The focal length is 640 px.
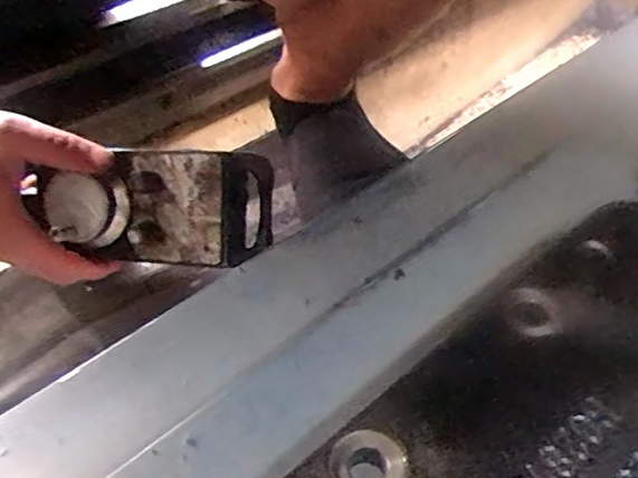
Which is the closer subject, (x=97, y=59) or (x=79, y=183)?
(x=79, y=183)

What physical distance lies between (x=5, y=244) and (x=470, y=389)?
0.32 m

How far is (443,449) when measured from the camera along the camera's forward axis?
182 mm

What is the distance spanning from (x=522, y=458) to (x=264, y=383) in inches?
3.98

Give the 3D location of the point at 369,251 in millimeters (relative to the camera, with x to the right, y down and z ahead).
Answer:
(26, 7, 329)

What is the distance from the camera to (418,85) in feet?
3.97

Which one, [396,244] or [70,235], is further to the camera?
[70,235]

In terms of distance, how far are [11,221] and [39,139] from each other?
5.4 centimetres

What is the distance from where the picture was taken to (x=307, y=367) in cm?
24.7

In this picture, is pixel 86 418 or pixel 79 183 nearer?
pixel 86 418

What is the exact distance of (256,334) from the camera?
0.30m

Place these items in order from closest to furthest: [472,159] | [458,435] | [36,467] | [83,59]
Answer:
[458,435] < [36,467] < [472,159] < [83,59]

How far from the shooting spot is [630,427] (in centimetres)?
18.7

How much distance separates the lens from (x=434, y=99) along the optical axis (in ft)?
4.15

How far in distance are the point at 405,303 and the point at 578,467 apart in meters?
0.10

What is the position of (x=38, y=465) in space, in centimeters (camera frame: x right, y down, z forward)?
(-10.9, 8.8, 24.9)

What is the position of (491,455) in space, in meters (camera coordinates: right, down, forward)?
(0.049, 0.061, 0.181)

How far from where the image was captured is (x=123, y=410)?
10.48 inches

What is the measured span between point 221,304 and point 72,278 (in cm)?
16.8

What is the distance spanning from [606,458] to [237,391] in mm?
128

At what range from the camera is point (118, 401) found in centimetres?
26.9

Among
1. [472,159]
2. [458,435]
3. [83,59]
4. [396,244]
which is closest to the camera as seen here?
[458,435]

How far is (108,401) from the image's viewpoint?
0.27 meters
